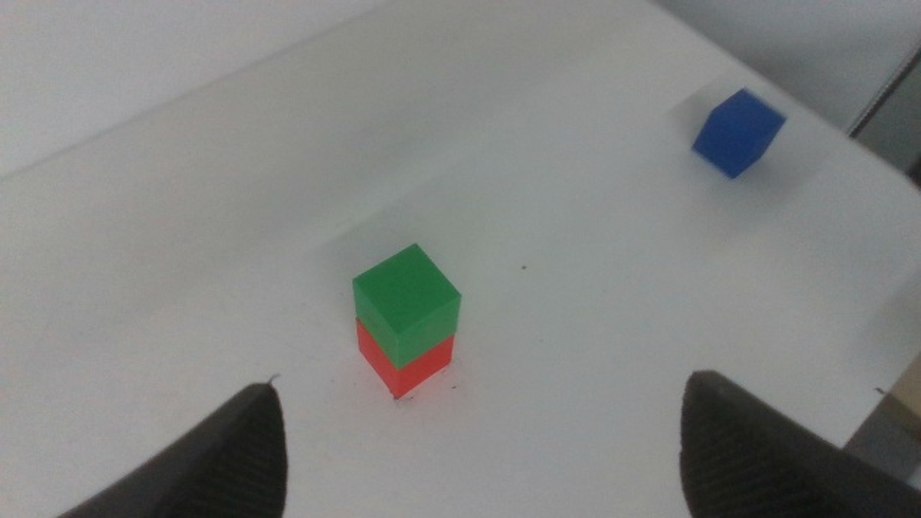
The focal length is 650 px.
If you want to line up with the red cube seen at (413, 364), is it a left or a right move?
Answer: left
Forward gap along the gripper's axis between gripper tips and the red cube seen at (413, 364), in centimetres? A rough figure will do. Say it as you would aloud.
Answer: twenty-nine centimetres
